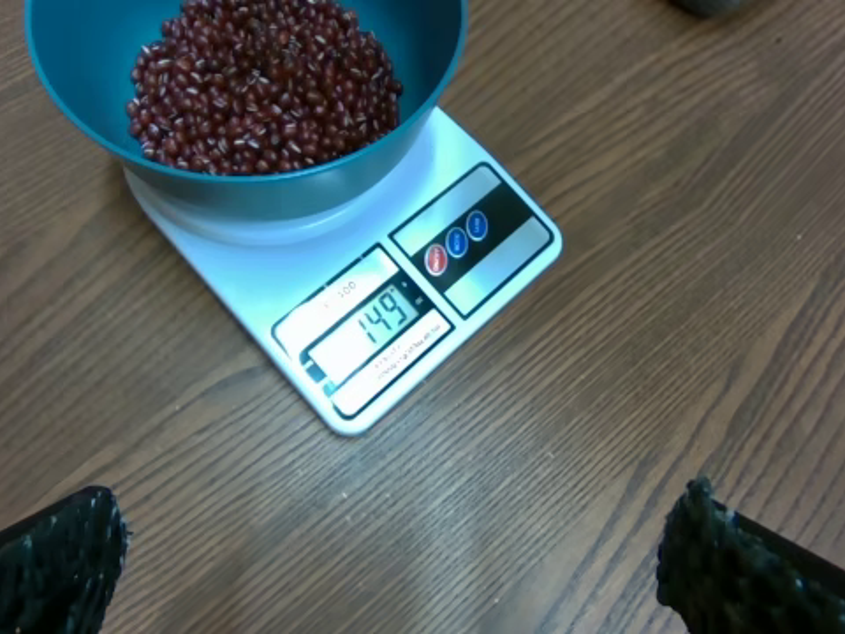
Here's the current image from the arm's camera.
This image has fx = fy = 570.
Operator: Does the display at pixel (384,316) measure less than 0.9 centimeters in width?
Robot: nope
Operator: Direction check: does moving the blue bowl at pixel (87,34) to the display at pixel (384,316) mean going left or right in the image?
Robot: right
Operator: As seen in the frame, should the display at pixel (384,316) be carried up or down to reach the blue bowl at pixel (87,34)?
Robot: up
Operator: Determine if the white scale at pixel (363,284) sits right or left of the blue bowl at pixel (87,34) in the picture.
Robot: right
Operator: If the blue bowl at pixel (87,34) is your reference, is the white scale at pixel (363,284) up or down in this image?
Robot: down
